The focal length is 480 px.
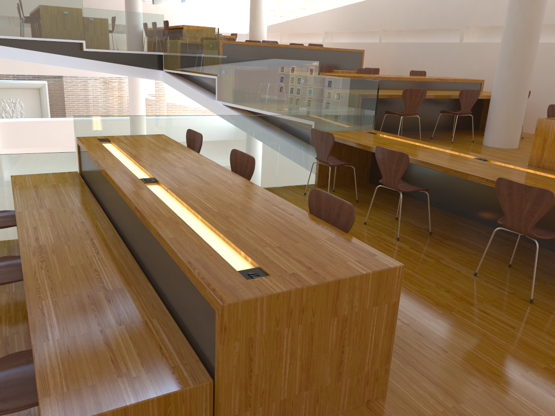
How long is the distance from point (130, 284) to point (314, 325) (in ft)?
3.24

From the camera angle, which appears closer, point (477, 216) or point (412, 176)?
point (477, 216)

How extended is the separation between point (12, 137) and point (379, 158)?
12.6 meters

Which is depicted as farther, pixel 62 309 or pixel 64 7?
pixel 64 7

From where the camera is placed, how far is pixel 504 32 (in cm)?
589

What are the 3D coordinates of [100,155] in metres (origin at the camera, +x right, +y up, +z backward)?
(-1.27, 0.37, -3.44)

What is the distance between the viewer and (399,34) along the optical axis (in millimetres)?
10254

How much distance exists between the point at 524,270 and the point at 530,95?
532cm

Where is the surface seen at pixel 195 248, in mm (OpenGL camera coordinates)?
(-324, -161, -1894)

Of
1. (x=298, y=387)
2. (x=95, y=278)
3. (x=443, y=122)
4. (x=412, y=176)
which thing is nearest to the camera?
(x=298, y=387)

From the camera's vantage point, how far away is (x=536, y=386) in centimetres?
214

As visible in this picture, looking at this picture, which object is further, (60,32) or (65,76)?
(65,76)

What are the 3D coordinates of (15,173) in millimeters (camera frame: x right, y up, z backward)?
(-2223, 293, -4085)

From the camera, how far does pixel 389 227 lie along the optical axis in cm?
411

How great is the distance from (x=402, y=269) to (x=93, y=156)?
2.45 metres

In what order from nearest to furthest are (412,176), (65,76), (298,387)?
(298,387)
(412,176)
(65,76)

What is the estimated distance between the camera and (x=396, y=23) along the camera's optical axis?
394 inches

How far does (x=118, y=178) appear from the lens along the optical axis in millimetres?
2864

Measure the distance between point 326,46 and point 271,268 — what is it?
37.4ft

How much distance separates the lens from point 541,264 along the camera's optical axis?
137 inches

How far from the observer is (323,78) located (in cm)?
611

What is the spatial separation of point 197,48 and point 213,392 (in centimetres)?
828

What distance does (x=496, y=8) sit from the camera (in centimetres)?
800
